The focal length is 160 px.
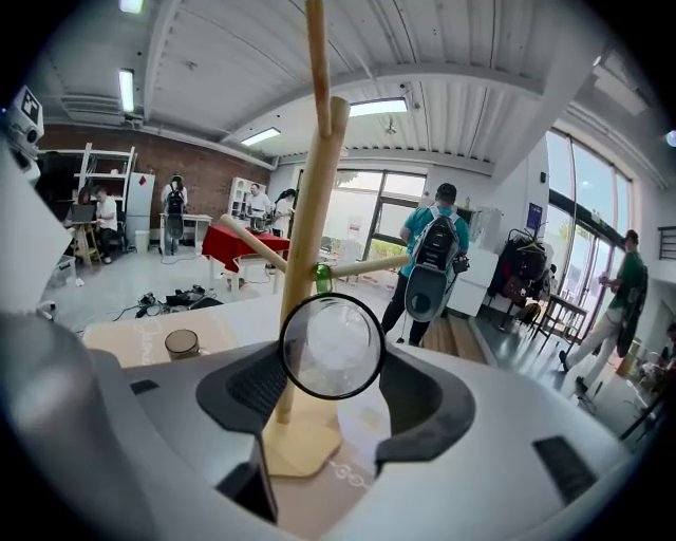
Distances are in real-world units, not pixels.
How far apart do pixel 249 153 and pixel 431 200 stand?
4758 millimetres

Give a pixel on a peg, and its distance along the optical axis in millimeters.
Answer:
(368, 265), 101 millimeters

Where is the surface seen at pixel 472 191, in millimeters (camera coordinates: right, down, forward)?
(2368, -1310, 2130)

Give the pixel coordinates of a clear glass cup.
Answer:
(332, 347)

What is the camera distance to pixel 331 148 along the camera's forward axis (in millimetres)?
86

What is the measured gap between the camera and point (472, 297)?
80.17 inches

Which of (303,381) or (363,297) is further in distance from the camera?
(363,297)

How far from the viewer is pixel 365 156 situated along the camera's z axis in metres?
3.014

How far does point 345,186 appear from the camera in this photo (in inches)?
146.79

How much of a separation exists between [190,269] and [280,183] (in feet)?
11.708

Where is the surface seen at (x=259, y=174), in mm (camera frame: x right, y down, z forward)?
(-2381, -2840, 4249)

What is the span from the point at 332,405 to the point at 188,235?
180.77 inches

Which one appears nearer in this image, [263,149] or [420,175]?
[420,175]

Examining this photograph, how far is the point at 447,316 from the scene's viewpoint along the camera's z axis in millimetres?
2213

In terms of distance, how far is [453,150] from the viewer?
6.803 ft

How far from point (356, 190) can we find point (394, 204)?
981mm

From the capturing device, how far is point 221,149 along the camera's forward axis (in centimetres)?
298.0

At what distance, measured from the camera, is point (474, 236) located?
2007mm

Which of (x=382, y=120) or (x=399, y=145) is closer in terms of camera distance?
(x=382, y=120)
